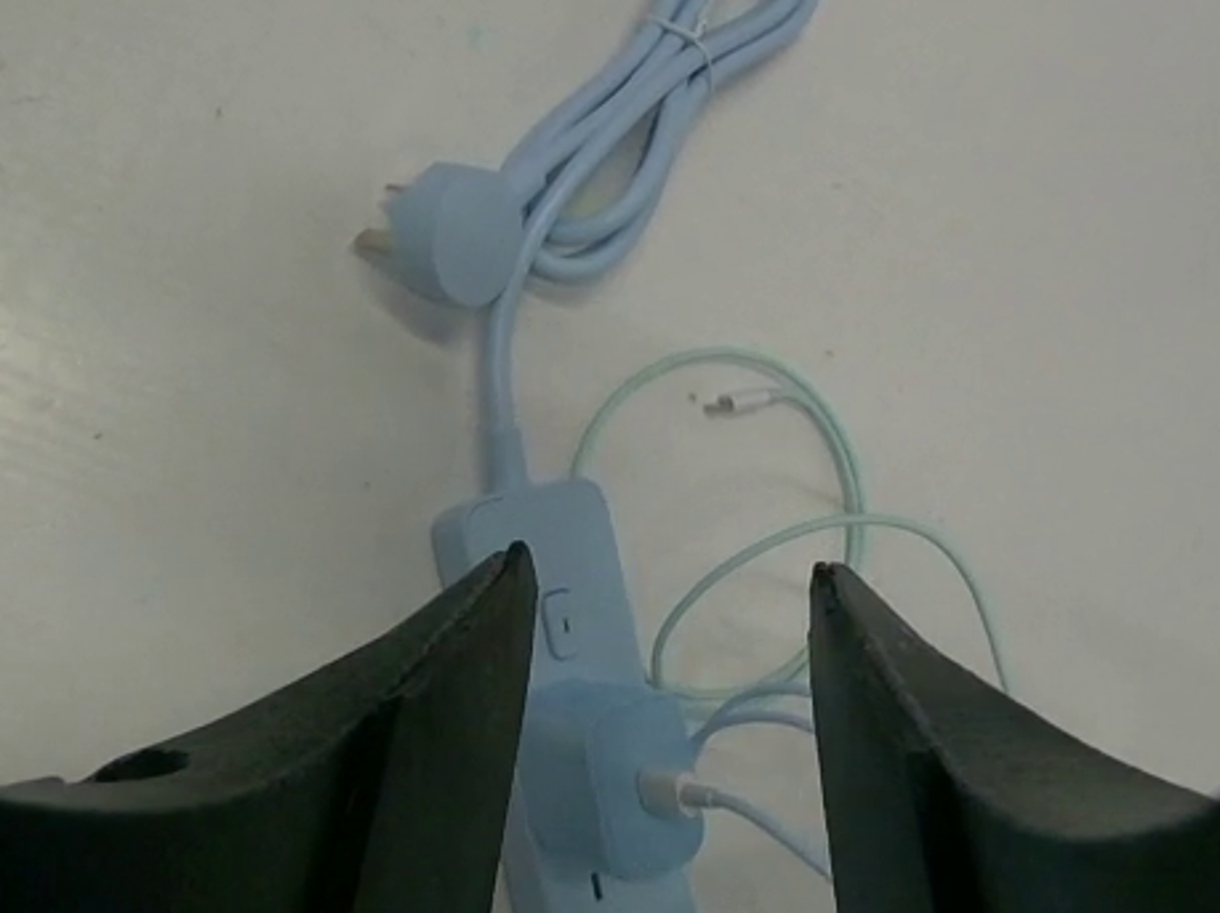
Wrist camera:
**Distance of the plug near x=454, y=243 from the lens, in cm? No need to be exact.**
27 cm

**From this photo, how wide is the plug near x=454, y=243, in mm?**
36 mm

